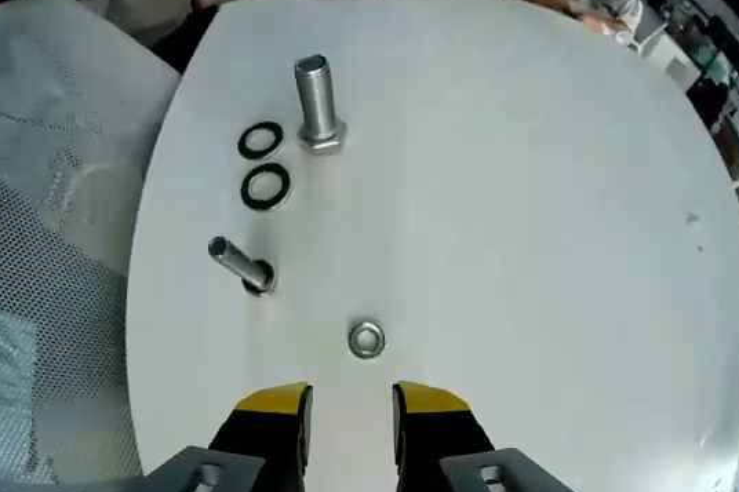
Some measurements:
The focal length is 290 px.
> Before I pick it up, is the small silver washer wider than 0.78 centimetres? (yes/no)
yes
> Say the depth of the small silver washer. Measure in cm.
about 15.0 centimetres
